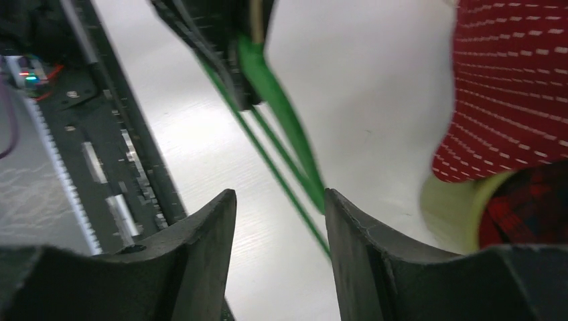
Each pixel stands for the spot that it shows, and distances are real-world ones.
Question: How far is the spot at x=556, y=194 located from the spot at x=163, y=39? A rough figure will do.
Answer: 22 inches

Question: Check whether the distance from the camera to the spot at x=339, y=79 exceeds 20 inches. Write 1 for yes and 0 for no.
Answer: 0

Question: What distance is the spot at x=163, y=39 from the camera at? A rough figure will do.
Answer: 18 inches

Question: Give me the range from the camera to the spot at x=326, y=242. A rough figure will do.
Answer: 17 inches

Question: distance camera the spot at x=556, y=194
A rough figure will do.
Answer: 12 inches

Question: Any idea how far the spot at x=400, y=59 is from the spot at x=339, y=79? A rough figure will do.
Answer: 4 inches

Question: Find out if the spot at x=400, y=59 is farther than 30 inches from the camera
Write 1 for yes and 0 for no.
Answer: 0

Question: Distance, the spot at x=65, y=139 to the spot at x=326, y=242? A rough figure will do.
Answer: 17 inches

